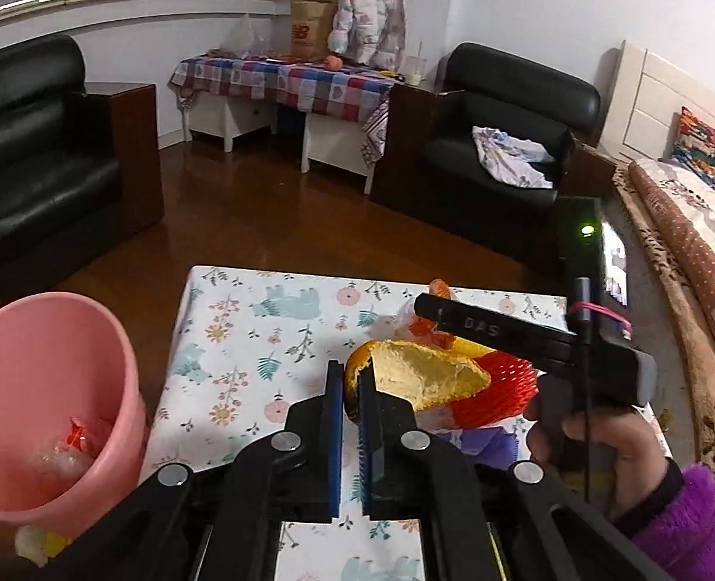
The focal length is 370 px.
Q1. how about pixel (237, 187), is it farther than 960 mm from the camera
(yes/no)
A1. yes

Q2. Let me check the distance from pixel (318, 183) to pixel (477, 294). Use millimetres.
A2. 1404 mm

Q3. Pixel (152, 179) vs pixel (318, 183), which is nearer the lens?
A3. pixel (152, 179)

